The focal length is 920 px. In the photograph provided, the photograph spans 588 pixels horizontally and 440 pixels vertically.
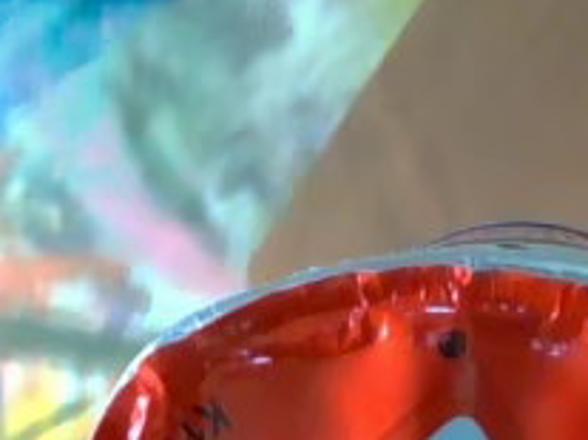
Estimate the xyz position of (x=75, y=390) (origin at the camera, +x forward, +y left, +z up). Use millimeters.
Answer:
(1381, 303, -246)

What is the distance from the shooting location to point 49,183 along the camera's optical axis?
1214mm

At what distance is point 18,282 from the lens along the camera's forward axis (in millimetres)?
1282

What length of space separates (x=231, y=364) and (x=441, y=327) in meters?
0.017

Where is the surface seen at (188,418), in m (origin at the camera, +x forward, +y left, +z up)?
(0.074, 0.008, -0.016)

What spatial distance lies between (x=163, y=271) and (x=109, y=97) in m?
0.263

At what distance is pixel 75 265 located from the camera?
1283 millimetres

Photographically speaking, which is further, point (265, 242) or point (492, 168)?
point (265, 242)

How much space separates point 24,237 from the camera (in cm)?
124.9

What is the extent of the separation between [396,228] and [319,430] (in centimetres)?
68.0

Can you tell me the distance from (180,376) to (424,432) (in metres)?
0.020

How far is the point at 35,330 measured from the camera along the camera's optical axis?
1.325 meters

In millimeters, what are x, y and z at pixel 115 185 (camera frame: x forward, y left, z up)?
(1229, 217, 41)

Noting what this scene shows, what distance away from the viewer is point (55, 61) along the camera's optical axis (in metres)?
1.124

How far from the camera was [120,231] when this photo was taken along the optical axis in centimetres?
126.4

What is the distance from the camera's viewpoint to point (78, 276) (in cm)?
129.1

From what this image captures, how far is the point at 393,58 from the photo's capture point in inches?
33.88

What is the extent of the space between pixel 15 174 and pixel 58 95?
0.121 m

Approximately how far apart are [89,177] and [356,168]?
0.480 m
